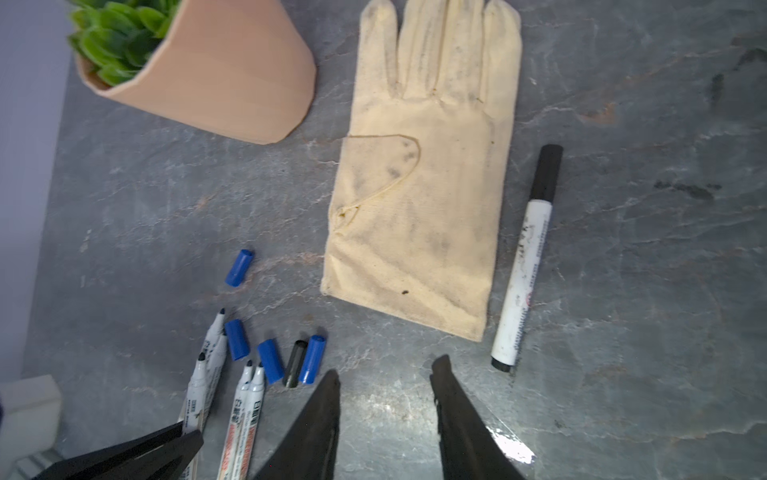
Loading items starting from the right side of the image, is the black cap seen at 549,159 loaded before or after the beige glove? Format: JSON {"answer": "before"}
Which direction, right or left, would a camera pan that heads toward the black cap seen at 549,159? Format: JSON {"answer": "right"}
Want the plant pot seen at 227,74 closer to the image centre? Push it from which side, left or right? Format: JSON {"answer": "left"}
